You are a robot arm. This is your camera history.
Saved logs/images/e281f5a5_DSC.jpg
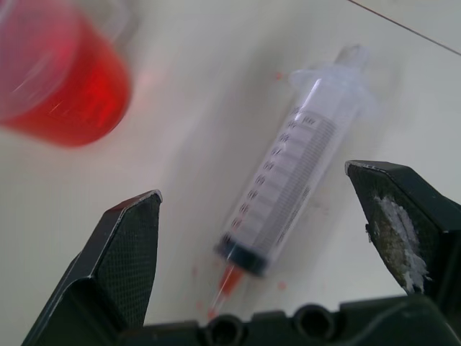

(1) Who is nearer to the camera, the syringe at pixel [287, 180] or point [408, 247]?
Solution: point [408, 247]
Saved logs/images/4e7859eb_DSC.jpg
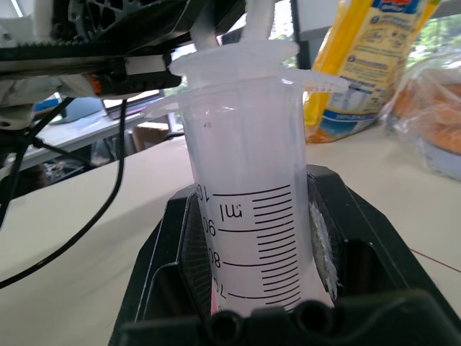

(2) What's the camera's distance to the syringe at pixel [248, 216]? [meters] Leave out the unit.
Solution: 0.079
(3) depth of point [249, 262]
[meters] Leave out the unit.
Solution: 0.081
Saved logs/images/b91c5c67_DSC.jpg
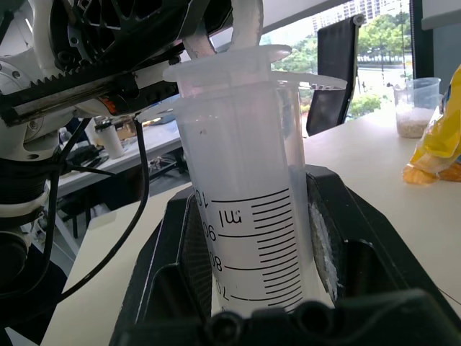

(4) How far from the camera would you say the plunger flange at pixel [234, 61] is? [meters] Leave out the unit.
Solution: 0.069
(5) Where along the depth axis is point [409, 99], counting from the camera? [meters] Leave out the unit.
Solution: 0.528
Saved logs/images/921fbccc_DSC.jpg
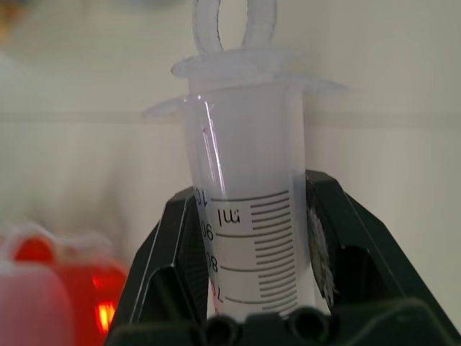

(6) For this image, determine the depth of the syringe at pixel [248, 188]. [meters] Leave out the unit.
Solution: 0.077
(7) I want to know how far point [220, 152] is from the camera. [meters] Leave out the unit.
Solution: 0.076
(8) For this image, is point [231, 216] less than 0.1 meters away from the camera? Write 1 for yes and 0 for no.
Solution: 1
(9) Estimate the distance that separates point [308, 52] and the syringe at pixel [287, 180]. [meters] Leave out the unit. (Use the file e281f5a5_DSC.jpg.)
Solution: 0.092
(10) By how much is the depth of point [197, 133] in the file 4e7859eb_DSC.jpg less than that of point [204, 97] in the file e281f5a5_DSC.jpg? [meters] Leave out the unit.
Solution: 0.110
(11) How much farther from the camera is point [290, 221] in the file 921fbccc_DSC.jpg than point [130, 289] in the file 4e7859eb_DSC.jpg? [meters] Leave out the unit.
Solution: 0.020
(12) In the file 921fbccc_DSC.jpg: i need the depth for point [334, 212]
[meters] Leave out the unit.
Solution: 0.068
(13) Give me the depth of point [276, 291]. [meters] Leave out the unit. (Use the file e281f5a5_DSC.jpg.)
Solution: 0.159
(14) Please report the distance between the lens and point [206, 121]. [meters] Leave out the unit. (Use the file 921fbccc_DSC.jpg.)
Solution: 0.075
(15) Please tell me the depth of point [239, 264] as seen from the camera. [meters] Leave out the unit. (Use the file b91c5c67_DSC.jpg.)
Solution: 0.080
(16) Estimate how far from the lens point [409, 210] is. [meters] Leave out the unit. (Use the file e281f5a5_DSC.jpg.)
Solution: 0.066
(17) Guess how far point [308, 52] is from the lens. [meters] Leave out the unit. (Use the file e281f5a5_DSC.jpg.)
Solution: 0.186
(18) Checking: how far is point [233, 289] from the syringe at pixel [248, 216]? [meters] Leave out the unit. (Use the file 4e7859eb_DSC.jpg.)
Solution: 0.023
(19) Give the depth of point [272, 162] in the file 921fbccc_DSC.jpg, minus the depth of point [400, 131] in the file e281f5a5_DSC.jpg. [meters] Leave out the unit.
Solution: -0.097
